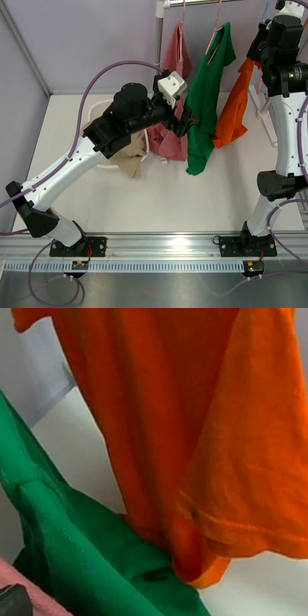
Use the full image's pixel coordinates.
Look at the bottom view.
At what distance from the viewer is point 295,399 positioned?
0.927 feet

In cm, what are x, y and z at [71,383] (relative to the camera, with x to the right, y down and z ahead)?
(-12.4, -11.7, 83.4)

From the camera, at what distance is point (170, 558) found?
1.808ft

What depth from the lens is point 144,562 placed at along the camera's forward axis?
55.0 centimetres

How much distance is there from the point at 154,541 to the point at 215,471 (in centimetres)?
25.3

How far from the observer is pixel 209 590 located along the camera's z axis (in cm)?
57.9

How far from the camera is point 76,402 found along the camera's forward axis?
2.612ft

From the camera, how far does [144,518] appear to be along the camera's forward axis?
542 mm

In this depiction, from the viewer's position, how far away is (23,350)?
2.460 ft

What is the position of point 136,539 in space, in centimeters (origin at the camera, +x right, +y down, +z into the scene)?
(-1.9, 8.4, 56.7)

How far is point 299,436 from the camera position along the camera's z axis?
0.955ft

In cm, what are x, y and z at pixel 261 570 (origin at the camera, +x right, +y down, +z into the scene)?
(12.2, 12.4, 58.8)

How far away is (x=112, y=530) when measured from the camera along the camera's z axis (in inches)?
22.48
